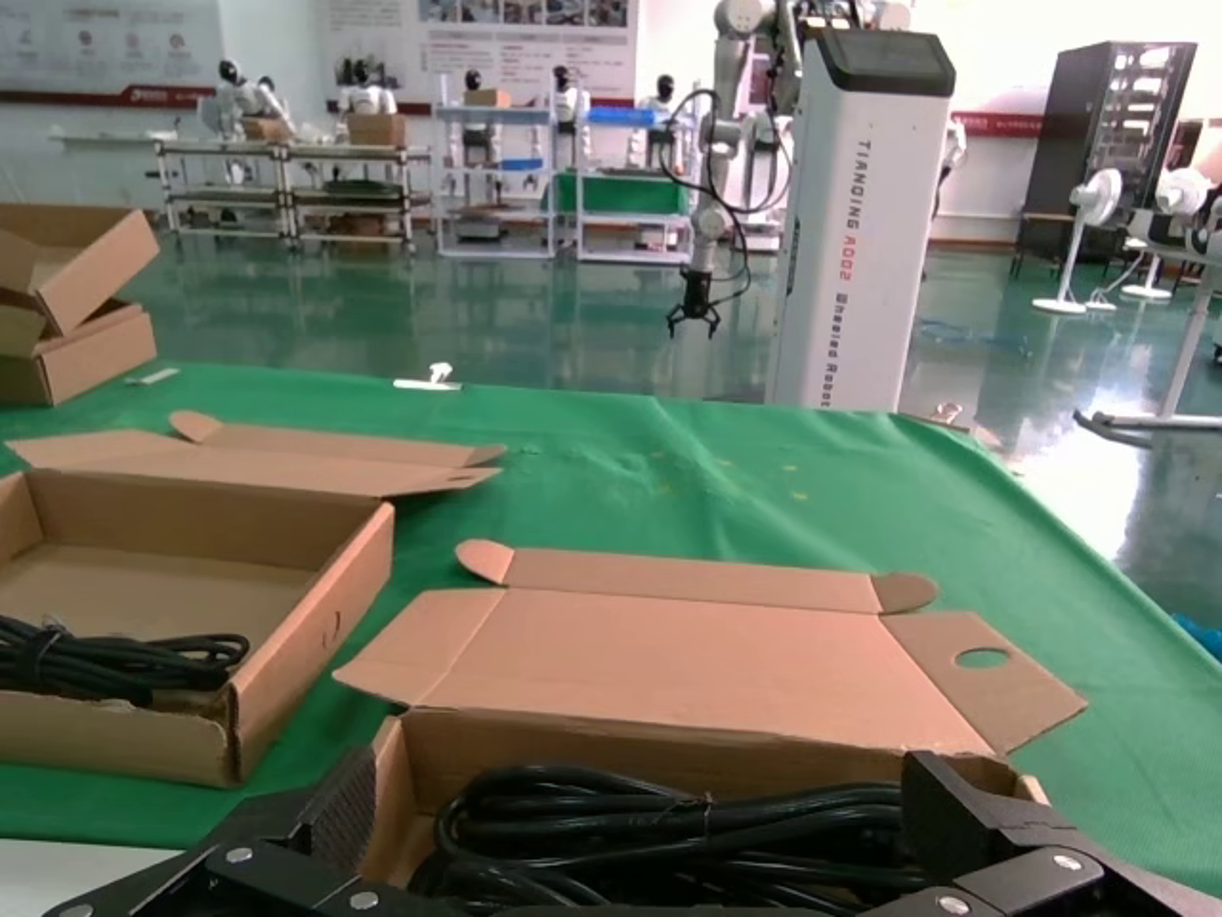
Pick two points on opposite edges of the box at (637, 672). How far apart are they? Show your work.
Actual size ≈ 36.1 cm
Endpoints: (352, 685), (1026, 656)
Size in the image = sqrt((1026 - 352)^2 + (685 - 656)^2) = 675 px
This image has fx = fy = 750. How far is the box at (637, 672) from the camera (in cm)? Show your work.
Distance = focal length * actual size / size in the image = 750 * 36.1 / 675 = 40.1 cm
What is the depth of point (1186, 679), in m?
0.467
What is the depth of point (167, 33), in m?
4.665
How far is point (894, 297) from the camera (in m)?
1.691
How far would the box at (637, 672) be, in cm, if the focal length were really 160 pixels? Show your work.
Distance = focal length * actual size / size in the image = 160 * 36.1 / 675 = 8.6 cm
